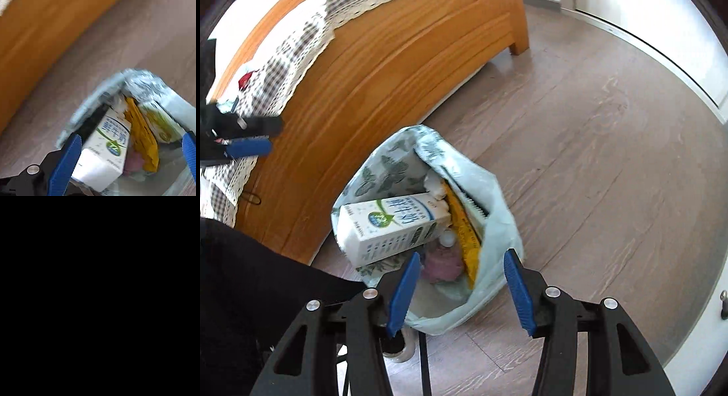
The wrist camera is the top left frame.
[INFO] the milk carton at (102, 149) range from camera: 28.3 cm
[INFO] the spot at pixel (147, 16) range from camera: 55.2 cm
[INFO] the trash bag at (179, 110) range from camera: 30.6 cm
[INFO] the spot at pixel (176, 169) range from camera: 34.6 cm
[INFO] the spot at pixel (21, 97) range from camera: 43.3 cm
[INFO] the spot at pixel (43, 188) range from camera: 7.1 cm
